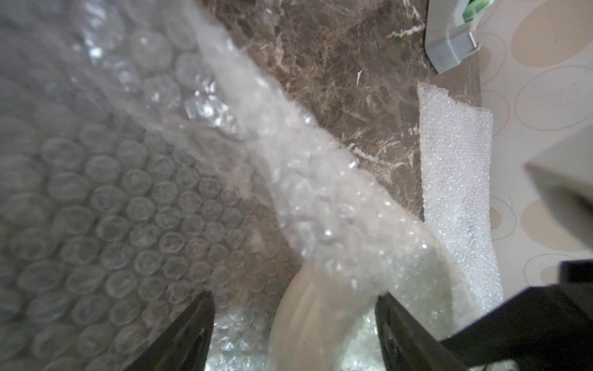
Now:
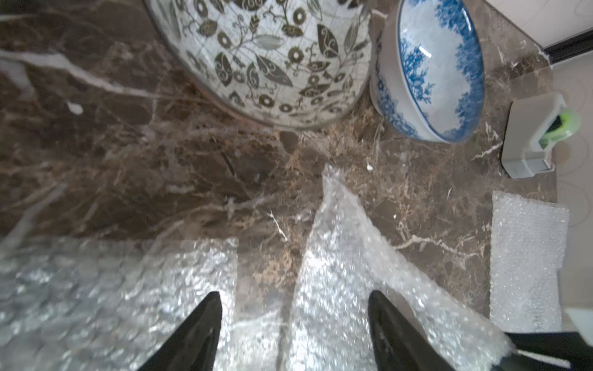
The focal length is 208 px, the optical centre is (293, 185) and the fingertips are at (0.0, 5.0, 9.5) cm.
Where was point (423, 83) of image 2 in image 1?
out of view
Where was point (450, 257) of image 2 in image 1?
[370, 168]
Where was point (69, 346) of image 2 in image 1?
out of view
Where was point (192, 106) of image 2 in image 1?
out of view
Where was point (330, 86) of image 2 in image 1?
out of view
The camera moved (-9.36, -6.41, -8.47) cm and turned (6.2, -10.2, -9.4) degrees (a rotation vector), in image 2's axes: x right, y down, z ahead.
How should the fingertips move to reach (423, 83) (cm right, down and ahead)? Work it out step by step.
Same point in image 1: out of view, so can't triangulate
Depth ≈ 20.9 cm
Right of the camera ≈ 13.2 cm
Down from the camera ≈ -9.7 cm
Offset = (right, down, depth) − fingertips = (13.2, -9.7, 20.9) − (0.0, 5.0, 9.5) = (13.2, -14.7, 11.4) cm
Between the fingers? no
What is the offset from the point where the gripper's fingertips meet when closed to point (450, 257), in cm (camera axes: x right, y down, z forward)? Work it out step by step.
Same point in image 1: (370, 168)
Lens distortion: small, but non-square pixels can throw off triangulation
Depth ≈ 25.4 cm
Right of the camera ≈ 19.3 cm
Down from the camera ≈ 8.3 cm
Offset = (right, down, depth) − fingertips = (19.3, 8.3, 25.4) − (0.0, 5.0, 9.5) = (19.3, 3.3, 15.9) cm
Between the fingers? no
